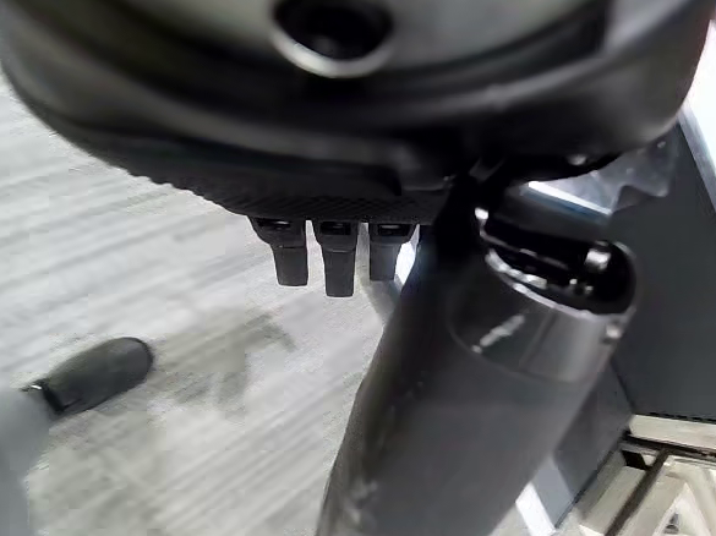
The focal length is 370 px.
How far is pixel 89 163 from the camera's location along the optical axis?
0.590 m

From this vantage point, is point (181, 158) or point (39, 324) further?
point (39, 324)

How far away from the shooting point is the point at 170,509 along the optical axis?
53.9 cm

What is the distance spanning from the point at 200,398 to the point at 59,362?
187 millimetres

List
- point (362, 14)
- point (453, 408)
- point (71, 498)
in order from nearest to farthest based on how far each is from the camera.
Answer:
point (362, 14), point (453, 408), point (71, 498)

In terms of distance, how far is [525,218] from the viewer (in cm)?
6.1

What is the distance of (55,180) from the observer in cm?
57.1

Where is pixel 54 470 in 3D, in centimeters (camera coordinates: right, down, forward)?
(-40.4, 27.1, 50.3)

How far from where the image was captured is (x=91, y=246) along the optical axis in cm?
57.0

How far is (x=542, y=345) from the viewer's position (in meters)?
0.056

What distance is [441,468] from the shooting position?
0.225ft

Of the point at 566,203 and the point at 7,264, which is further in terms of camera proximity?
the point at 7,264

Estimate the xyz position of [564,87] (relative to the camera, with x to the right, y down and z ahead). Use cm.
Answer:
(2.4, -2.1, 4.4)

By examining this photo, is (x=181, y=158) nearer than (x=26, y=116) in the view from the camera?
Yes

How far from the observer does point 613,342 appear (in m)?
0.057

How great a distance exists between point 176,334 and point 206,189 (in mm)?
584

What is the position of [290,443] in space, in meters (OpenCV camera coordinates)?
(-0.113, 0.294, 0.615)

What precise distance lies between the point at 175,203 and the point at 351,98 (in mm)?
648

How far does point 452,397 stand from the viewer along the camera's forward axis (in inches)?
2.50

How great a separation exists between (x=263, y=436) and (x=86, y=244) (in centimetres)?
39.2

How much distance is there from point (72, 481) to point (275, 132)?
2.169 feet

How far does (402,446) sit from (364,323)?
2.097ft

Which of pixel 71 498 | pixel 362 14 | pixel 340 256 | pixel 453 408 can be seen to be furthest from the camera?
pixel 71 498
